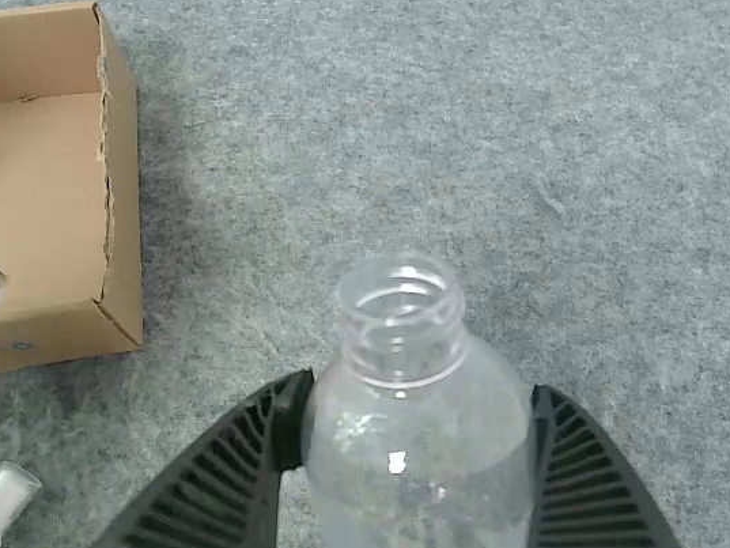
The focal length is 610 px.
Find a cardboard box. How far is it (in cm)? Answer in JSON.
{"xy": [40, 123], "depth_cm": 32.6}
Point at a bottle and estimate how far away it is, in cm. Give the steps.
Pixel: (418, 433)
Edges: (302, 437), (532, 437)
Span in pixels = 532 − 302 = 230 px
Real span ≈ 4.4 cm
Depth = focal length × real span ÷ span in pixels = 610 × 4.4 ÷ 230 = 11.7 cm
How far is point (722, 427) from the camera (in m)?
0.268
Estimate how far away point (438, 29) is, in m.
0.374
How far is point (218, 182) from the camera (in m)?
0.319
